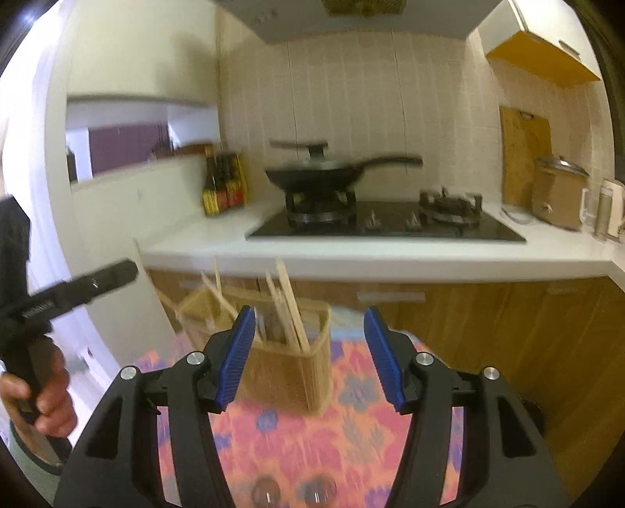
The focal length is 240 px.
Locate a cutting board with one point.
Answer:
(524, 152)

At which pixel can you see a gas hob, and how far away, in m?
(386,222), 0.606 m

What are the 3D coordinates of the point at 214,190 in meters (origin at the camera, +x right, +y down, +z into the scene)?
(-0.372, -0.243, 0.841)

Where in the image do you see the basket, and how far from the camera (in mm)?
(289,371), 229 mm

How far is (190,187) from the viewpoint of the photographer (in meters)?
0.82

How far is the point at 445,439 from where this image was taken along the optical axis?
0.135 feet

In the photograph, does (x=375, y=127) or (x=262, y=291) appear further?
(x=375, y=127)

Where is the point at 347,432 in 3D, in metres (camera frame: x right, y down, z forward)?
(0.045, 0.227, 0.242)

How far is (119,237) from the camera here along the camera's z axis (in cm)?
52.1

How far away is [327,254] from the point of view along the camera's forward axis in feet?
1.54

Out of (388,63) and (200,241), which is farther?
(388,63)

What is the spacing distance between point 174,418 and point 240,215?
2.825 feet

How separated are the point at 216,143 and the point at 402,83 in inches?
34.33

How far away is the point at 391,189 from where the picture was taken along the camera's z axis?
3.085ft

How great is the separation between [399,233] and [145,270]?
73.5 cm

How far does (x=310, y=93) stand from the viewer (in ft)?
2.77

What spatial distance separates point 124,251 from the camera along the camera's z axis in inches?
21.30

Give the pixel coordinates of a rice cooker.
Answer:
(558,195)

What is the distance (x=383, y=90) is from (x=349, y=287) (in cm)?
81.3

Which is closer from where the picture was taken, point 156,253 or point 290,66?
point 156,253

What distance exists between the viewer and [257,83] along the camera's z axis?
0.86 m
